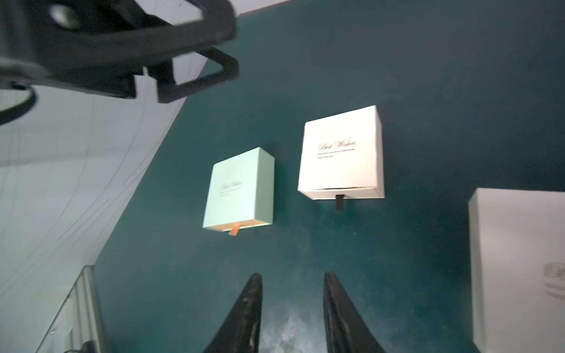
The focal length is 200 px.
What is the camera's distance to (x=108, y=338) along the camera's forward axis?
1.164ft

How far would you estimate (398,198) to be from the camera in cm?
19.4

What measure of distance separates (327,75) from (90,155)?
561mm

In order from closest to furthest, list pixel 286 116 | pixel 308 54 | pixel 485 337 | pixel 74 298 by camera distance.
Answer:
pixel 485 337
pixel 286 116
pixel 308 54
pixel 74 298

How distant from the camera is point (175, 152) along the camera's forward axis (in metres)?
0.48

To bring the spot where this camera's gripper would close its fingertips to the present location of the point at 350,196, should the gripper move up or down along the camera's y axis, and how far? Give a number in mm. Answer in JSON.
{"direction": "up", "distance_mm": 29}

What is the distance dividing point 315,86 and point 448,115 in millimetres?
178

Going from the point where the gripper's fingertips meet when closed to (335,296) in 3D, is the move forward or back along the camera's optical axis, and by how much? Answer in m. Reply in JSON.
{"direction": "back", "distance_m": 0.020}

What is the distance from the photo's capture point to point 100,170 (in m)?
0.49

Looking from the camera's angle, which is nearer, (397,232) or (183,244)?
(397,232)

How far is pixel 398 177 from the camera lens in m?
0.20

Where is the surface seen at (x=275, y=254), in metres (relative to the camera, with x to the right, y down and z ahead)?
(-0.011, 0.091, 0.241)

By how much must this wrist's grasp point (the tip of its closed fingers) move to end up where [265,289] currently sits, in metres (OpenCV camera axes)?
(-0.023, 0.075, 0.135)

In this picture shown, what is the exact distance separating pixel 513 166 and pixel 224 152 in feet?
1.21

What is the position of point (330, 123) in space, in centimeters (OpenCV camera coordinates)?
(5.2, -5.3, 22.3)

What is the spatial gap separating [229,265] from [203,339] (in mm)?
85

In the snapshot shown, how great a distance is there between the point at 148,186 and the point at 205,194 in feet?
0.77

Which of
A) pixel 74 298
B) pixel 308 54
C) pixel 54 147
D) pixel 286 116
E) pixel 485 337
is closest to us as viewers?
pixel 485 337

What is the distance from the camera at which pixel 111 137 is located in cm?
48.6

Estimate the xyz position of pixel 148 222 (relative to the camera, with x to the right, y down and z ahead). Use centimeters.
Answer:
(-29.3, 9.7, 42.6)

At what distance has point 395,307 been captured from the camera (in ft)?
0.54

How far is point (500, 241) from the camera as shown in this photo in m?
0.12

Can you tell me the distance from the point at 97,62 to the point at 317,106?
0.828 feet

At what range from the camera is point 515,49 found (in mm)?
188

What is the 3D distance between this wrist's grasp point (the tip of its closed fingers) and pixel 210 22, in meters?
0.12

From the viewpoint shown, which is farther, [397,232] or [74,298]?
[74,298]

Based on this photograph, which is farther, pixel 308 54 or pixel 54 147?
pixel 54 147
